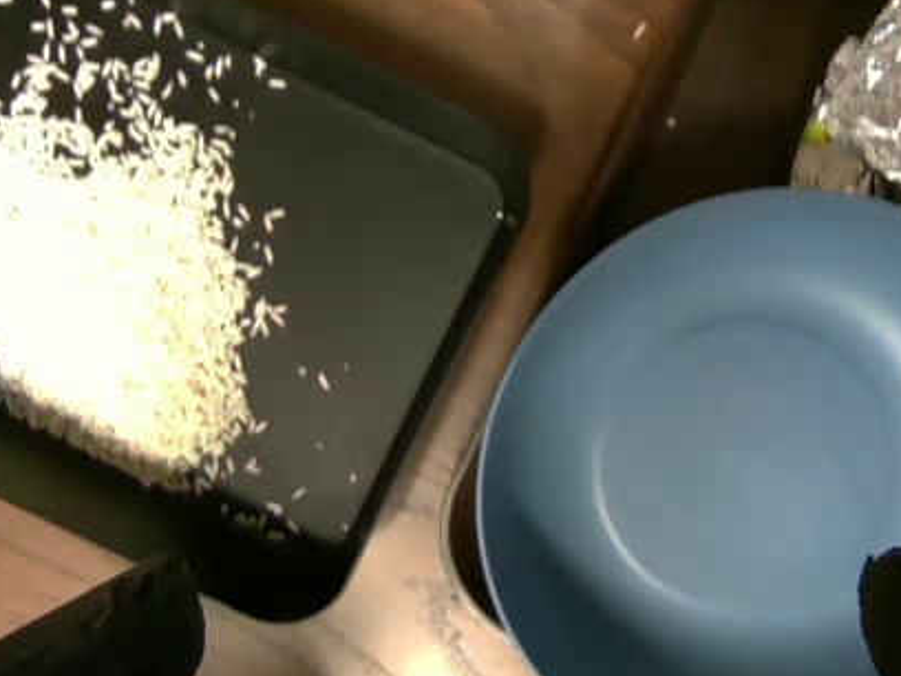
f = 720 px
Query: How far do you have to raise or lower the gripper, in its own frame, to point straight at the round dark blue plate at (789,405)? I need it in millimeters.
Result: down by 73
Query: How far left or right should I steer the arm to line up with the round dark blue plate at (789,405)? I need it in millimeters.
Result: right by 102
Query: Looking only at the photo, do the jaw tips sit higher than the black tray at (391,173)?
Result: no
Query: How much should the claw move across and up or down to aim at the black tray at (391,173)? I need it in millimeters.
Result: left by 51; up by 9
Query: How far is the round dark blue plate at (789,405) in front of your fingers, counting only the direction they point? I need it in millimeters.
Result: 167
